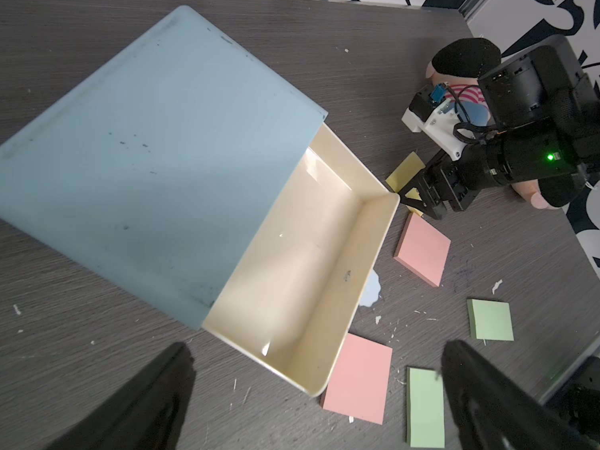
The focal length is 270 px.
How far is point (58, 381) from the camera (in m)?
0.23
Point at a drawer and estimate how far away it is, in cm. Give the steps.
Pixel: (155, 141)
Endpoints: (139, 298), (271, 69)
Apparent size = √((271 - 139)² + (298 - 69)²) = 264 px
True size ≈ 16.6 cm
Distance from the camera = focal length · true size / apparent size = 270 · 16.6 / 264 = 17.0 cm
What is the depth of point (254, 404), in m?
0.28
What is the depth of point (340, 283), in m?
0.26
